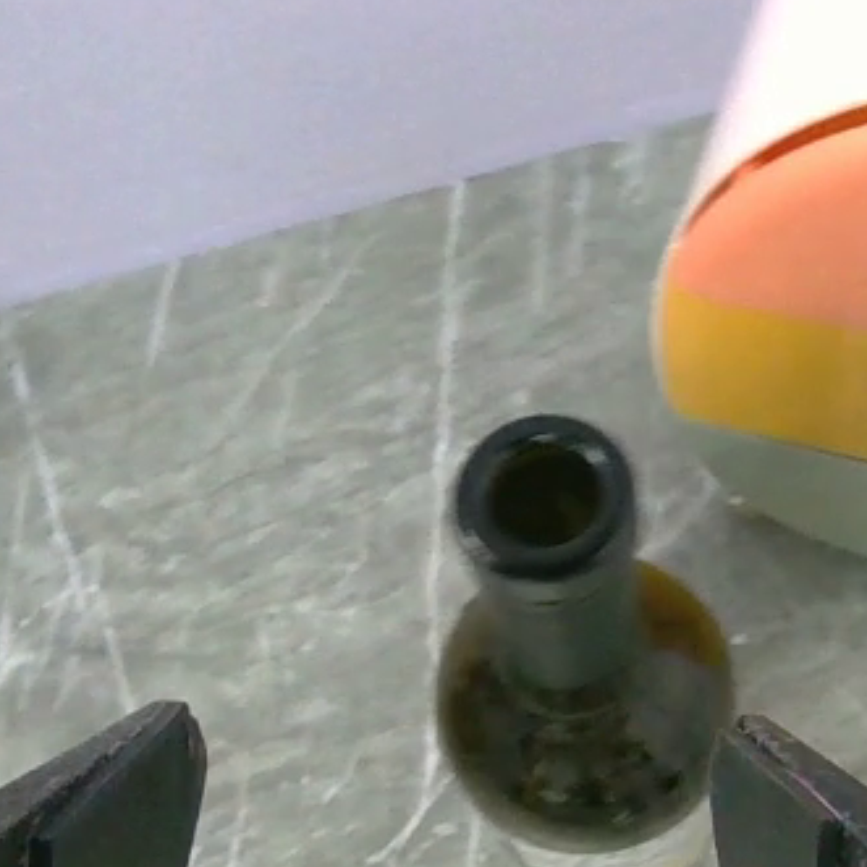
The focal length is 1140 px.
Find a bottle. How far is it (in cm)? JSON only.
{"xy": [582, 692], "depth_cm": 23.3}
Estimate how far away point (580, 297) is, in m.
0.538
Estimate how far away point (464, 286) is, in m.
0.549
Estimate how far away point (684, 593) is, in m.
0.271
